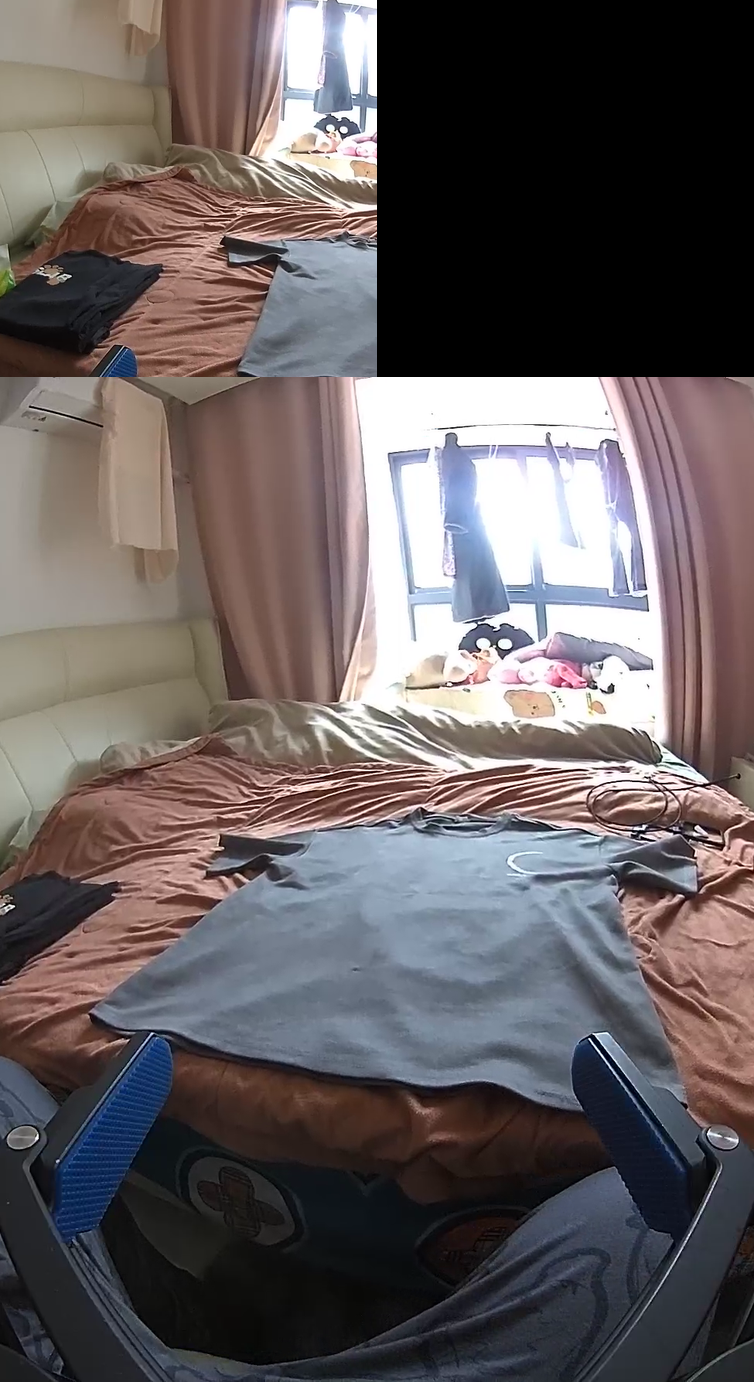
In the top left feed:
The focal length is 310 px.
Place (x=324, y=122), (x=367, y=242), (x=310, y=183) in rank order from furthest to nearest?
(x=324, y=122) > (x=310, y=183) > (x=367, y=242)

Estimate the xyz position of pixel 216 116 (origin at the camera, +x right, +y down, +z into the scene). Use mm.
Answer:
(147, -429, 1776)

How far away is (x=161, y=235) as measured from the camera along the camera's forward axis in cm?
91.2

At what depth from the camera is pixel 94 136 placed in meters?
1.310

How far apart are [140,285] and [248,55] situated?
57.77 inches

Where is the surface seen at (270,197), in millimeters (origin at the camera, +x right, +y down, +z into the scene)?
(350, 39, 1288)

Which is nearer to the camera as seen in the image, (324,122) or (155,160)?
(155,160)

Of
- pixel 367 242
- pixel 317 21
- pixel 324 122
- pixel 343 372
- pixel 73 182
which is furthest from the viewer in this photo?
pixel 324 122

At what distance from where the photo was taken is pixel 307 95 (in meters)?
2.121

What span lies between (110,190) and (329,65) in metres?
1.663

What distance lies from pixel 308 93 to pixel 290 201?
126.5 cm

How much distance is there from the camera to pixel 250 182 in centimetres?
137.4

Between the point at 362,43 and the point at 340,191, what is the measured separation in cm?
139.5

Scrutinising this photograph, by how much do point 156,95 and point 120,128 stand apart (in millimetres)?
461

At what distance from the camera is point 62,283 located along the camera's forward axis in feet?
1.882

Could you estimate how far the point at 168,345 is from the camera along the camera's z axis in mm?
417

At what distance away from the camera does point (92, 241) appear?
0.852 m

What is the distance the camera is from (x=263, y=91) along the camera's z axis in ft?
5.280

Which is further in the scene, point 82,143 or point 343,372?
point 82,143

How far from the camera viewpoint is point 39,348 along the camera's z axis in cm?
39.6

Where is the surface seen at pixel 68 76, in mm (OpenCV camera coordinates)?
(-525, -491, 1183)

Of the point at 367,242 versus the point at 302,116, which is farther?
the point at 302,116

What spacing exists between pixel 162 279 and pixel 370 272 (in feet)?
1.636
